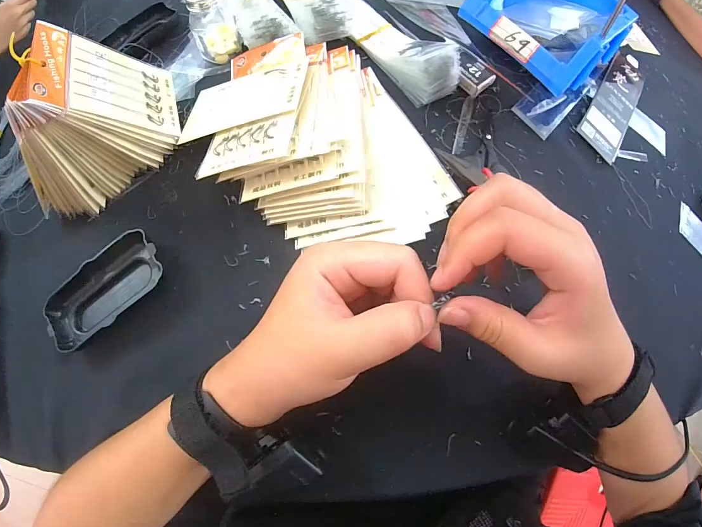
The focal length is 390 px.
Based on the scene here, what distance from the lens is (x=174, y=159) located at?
0.955ft

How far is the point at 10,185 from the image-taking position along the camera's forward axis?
278 millimetres

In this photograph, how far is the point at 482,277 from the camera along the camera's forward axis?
0.276 m

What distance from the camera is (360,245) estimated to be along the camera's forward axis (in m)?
0.185

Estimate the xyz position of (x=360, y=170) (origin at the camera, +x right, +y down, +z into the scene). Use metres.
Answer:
(0.007, -0.060, 0.247)

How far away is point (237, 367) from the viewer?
18.8cm

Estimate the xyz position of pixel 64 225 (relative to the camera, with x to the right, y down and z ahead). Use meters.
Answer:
(-0.250, -0.038, 0.274)

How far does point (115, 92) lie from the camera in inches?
8.86

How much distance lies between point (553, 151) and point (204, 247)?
308 mm

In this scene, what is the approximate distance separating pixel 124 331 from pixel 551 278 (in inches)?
11.19

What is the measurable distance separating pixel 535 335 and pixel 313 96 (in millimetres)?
217

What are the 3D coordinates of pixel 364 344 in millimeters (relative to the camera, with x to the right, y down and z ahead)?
(6, 33, 160)

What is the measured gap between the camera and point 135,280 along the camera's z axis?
26.0cm

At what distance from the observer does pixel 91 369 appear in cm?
24.7

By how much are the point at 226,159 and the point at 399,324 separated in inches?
6.60

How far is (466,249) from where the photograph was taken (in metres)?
0.172
